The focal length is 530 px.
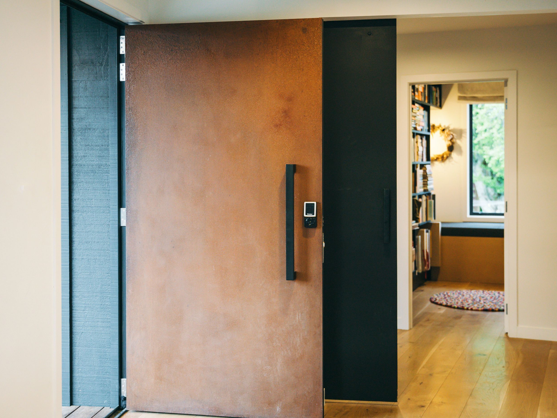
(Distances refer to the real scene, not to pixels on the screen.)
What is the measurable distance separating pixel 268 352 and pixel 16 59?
1.80m

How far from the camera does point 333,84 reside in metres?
2.90

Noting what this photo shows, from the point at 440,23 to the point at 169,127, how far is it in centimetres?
263

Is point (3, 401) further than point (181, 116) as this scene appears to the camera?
No

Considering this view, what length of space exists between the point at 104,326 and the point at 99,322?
4cm

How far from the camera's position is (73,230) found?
2.97 metres

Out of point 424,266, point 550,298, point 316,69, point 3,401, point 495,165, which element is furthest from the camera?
point 495,165

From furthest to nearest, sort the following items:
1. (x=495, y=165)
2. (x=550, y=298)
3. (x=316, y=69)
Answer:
1. (x=495, y=165)
2. (x=550, y=298)
3. (x=316, y=69)

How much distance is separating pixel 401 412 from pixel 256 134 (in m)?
1.69

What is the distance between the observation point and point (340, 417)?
2803 mm

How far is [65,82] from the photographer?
2.94 meters

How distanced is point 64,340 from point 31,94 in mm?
1562

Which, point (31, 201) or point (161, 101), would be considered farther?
point (161, 101)

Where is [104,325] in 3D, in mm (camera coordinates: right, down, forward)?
(-979, 656, 2942)

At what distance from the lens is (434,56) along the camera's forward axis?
4.51m

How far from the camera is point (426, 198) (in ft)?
21.8

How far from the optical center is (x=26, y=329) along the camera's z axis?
199 centimetres

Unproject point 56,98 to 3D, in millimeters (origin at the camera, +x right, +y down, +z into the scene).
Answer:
(-913, -455, 2142)

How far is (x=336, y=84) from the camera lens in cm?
290

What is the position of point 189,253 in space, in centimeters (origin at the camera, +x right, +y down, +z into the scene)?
(-48, 24, 282)

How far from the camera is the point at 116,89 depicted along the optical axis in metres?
2.86

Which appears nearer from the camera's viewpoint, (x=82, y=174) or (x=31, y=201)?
(x=31, y=201)

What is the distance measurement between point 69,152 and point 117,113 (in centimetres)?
38
